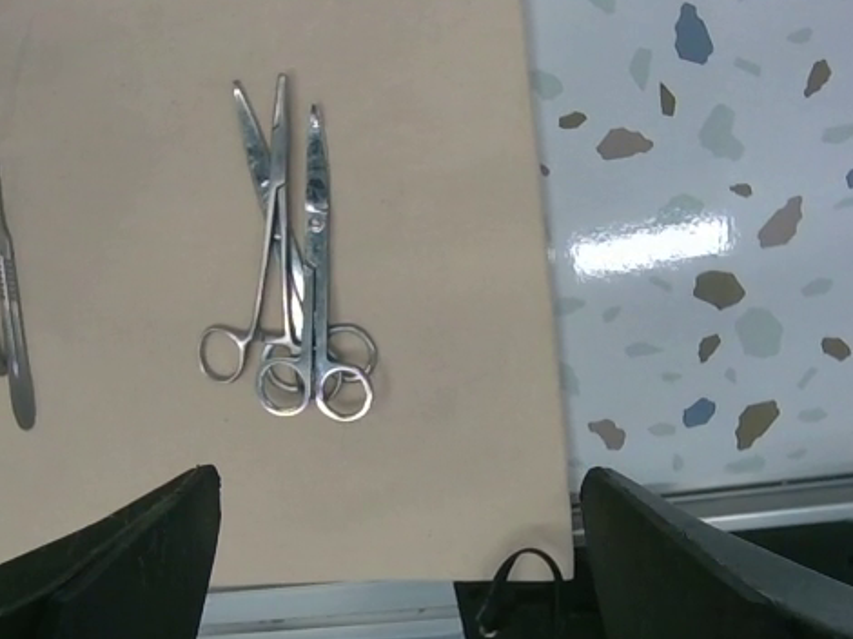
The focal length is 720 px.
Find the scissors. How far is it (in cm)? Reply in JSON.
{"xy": [265, 160], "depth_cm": 30.0}
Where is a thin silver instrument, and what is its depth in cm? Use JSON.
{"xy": [22, 400], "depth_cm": 36.3}
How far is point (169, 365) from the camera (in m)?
0.345
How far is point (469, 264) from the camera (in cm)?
30.8
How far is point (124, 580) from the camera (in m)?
0.098
